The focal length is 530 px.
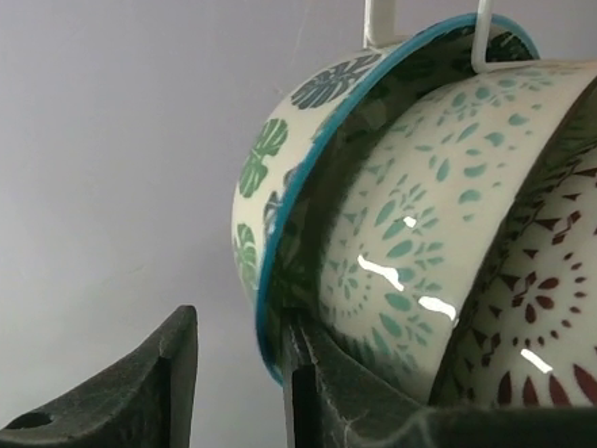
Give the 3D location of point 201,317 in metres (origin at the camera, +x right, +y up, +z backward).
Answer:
(-0.094, -0.090, -0.505)

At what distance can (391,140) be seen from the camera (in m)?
0.12

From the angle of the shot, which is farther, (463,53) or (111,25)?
(111,25)

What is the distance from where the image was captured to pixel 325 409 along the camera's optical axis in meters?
0.08

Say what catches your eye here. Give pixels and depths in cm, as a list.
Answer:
- teal-patterned bowl (437, 233): 10.0 cm

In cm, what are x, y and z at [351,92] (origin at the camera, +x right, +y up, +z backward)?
(1.2, 3.0, -12.4)

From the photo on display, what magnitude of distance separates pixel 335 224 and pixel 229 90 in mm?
322

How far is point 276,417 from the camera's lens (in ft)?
1.82

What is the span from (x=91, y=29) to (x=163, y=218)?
16.2 cm

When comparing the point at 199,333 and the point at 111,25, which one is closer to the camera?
the point at 111,25

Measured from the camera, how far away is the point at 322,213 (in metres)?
0.13

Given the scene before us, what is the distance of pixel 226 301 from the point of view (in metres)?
0.50

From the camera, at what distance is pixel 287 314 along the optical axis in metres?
0.13

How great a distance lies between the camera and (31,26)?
1.328 ft

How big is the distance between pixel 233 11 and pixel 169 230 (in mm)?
190

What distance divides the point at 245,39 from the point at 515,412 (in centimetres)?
40.6

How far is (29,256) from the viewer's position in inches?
18.98

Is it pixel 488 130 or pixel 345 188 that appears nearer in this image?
pixel 488 130
